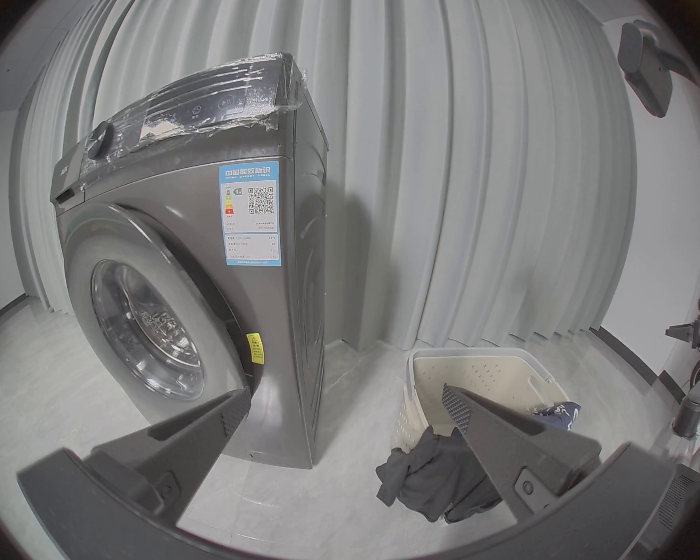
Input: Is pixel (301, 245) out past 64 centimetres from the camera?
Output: no
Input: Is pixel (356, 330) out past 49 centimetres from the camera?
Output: yes
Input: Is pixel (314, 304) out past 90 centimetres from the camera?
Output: no
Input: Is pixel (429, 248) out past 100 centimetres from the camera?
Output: no
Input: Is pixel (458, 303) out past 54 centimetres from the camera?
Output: yes
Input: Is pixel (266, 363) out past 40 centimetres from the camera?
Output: no
